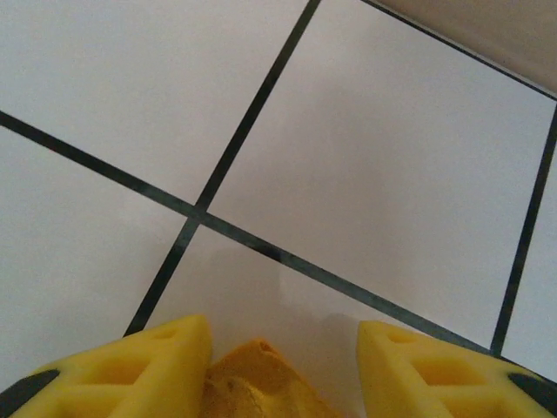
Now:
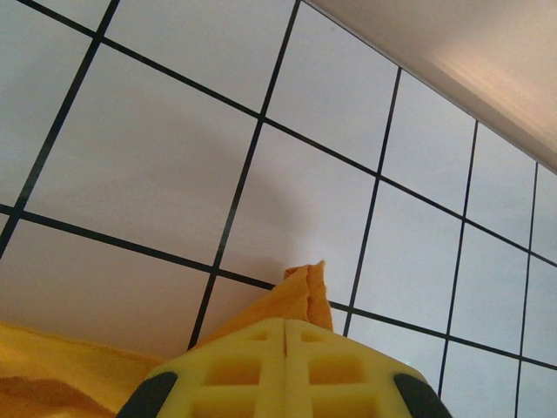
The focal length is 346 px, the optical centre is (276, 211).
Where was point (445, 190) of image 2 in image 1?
out of view
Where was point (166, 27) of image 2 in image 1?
[320, 181]
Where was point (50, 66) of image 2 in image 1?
[107, 276]
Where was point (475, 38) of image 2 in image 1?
out of view
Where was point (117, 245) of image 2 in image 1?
out of view
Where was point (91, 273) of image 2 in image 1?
out of view
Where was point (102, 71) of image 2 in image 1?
[194, 279]
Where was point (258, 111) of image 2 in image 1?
[491, 345]
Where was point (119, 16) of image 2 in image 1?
[239, 169]
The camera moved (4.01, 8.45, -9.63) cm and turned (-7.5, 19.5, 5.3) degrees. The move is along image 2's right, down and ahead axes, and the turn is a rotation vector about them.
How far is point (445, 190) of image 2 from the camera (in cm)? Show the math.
Same point in image 1: out of view, so can't triangulate
Estimated depth ≈ 28.9 cm
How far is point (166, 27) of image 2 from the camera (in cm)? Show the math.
Same point in image 1: (320, 181)
Lens distortion: small
With the camera's turn undone = (320, 181) rotated by (7.5, -19.5, -5.3) degrees = (195, 135)
Parallax in y = 135 - 27 = 108 px
Pixels from centre = 135 - 211 = -76 px
Depth = (focal length · move down - pixels from centre · move ahead) / parallax = (346 · 8.45 - (-76) · (-9.63)) / 108 = (2923.7 - 731.88) / 108 = 2191.82 / 108 = 20.3 cm
